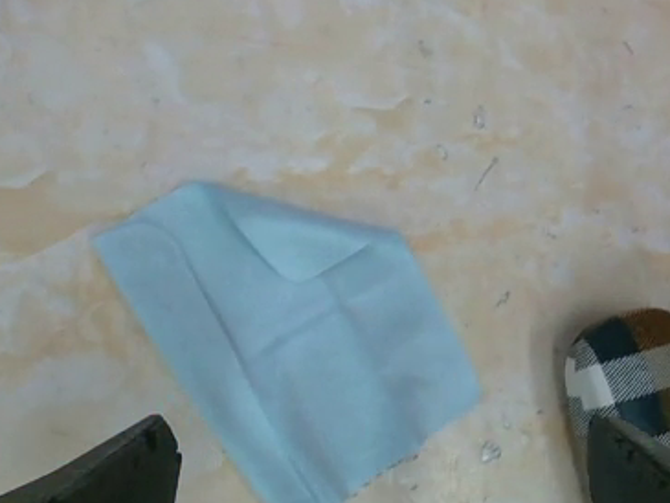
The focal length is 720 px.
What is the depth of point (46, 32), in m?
0.268
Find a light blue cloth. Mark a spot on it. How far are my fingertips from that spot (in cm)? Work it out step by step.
Where the fingertips would meet: at (382, 437), depth ≈ 14.9 cm
Light blue cloth: at (298, 320), depth ≈ 28.3 cm
Forward = object depth − fingertip depth = 28.3 − 14.9 = 13.4 cm
Right of the fingertips ≈ -3.2 cm
Down from the fingertips ≈ -2.9 cm
Total distance = √(forward² + right² + down²) = √(13.4² + (-3.2)² + (-2.9)²) = 14.1 cm
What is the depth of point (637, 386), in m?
0.281
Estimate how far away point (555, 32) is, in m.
0.332
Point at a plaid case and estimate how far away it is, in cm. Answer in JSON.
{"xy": [636, 369], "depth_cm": 28.2}
